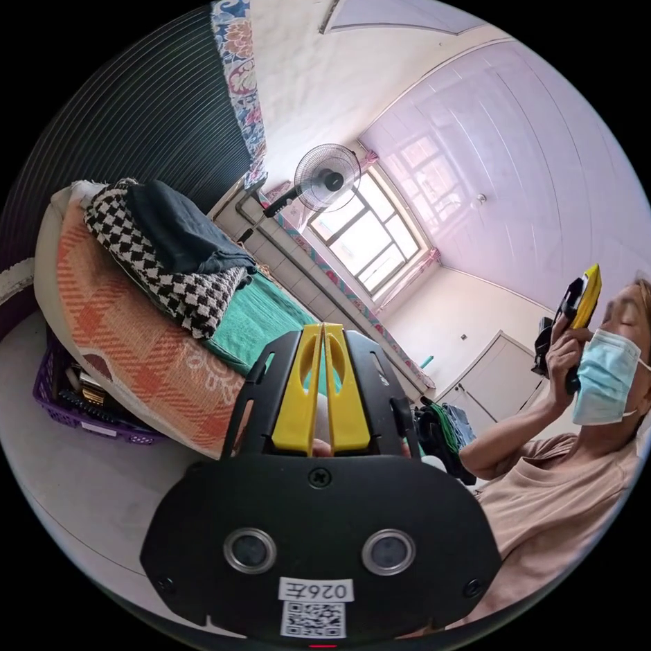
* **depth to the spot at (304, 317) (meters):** 1.24
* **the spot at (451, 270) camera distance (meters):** 4.83
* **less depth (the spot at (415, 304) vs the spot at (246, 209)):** spot at (246, 209)
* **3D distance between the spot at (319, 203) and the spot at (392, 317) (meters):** 4.35
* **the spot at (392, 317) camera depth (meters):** 5.31
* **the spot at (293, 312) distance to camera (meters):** 1.20
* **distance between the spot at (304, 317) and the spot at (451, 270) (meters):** 5.45
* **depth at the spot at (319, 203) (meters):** 1.51
